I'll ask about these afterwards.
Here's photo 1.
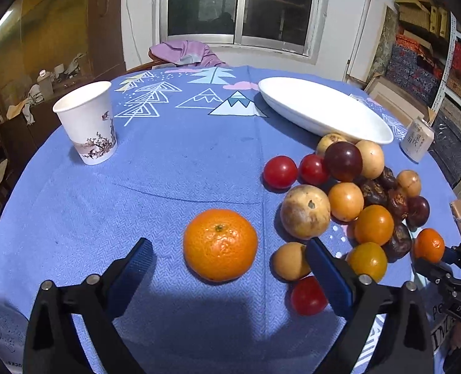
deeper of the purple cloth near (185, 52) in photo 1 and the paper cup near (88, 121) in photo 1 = The purple cloth.
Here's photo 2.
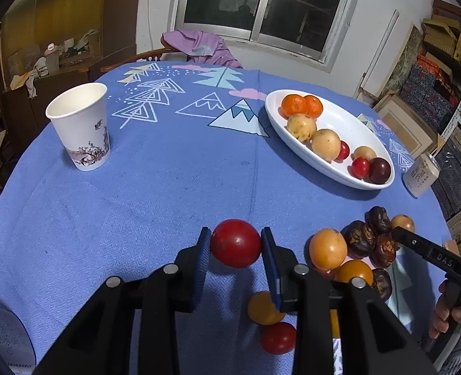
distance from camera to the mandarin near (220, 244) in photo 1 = 0.10 m.
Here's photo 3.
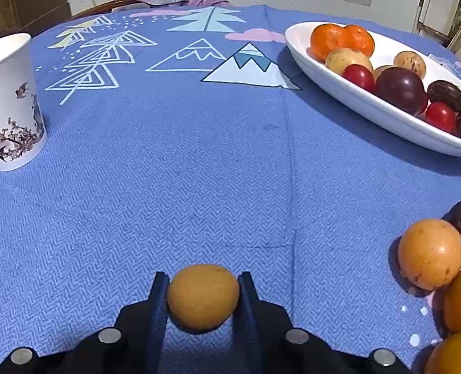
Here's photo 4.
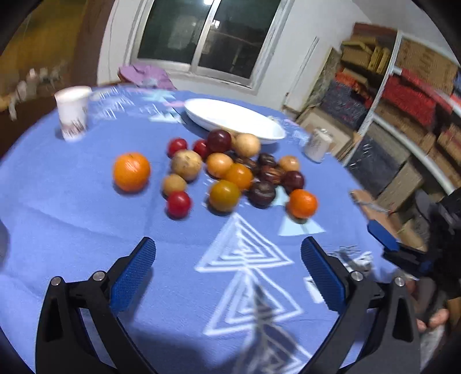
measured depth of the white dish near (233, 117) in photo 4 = 0.48 m.
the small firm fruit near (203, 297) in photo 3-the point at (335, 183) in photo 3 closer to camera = The small firm fruit near (203, 297) in photo 3.
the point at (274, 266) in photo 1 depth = 0.12 m.
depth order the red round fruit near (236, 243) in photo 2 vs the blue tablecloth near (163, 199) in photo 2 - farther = The blue tablecloth.
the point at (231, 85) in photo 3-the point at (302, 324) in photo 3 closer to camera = The point at (302, 324) in photo 3.
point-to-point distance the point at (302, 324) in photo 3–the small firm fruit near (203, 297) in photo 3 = 0.05 m.
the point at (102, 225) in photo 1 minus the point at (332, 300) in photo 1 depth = 0.07 m.
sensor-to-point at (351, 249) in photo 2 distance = 0.16 m.
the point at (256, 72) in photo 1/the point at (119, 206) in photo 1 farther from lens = The point at (256, 72) in photo 1.
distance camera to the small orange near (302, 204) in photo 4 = 0.23 m.
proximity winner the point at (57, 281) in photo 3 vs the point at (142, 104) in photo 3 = The point at (57, 281) in photo 3.
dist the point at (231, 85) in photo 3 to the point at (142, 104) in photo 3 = 0.08 m.
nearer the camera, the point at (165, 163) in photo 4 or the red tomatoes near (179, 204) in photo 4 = The red tomatoes near (179, 204) in photo 4.
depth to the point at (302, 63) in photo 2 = 1.07 m.
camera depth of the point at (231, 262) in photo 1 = 0.10 m.
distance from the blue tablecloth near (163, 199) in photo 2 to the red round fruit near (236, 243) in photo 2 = 0.10 m.
